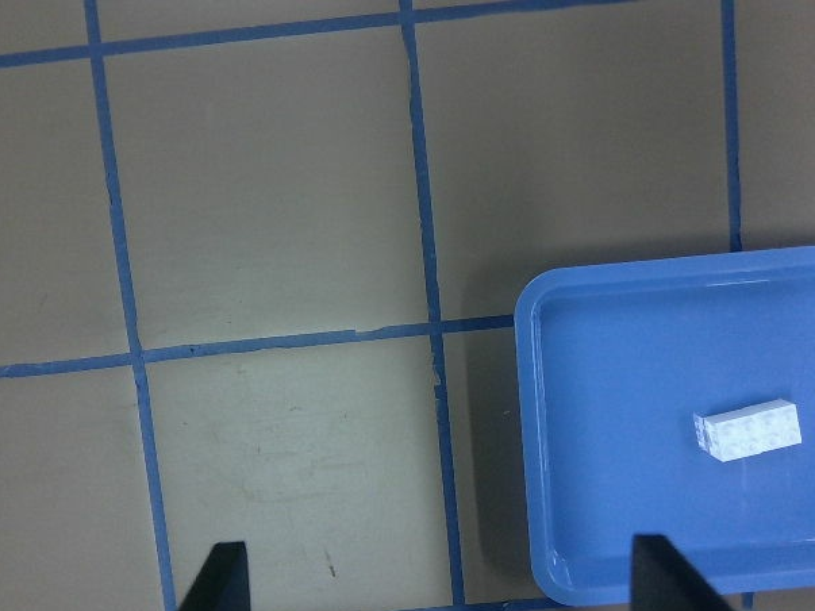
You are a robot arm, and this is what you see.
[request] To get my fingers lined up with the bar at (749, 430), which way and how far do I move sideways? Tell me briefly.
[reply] 26.5 cm right to line up with the bar at (749, 430).
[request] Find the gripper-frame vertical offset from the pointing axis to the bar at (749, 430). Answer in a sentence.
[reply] The TCP, moving up or down in the tool frame to center on the bar at (749, 430), needs to go 5.9 cm down.
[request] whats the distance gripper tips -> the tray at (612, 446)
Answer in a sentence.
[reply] The tray at (612, 446) is 38.7 cm away.
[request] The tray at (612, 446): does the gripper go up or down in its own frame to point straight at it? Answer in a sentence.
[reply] For pointing at the tray at (612, 446), the required vertical shift in the gripper's own frame is down.
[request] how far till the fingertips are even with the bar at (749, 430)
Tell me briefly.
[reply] 32.0 cm in the pointing direction.
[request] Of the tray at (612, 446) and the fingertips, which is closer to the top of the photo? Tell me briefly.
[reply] The tray at (612, 446) is nearer the top of the photo than the fingertips.
